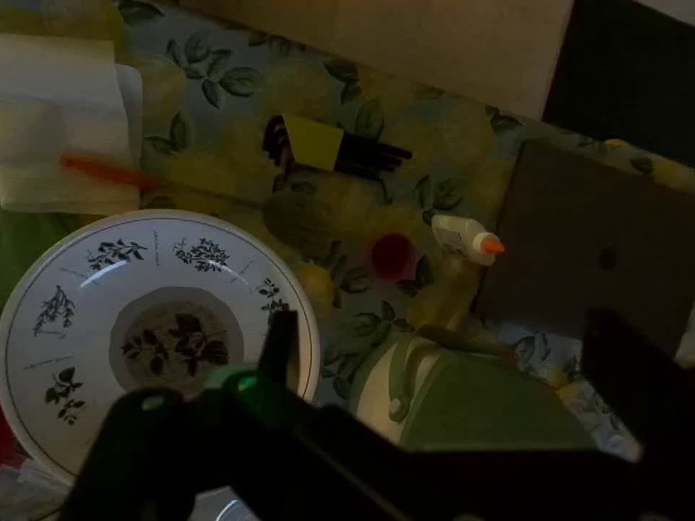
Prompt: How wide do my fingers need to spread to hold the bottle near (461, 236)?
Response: 45 millimetres.

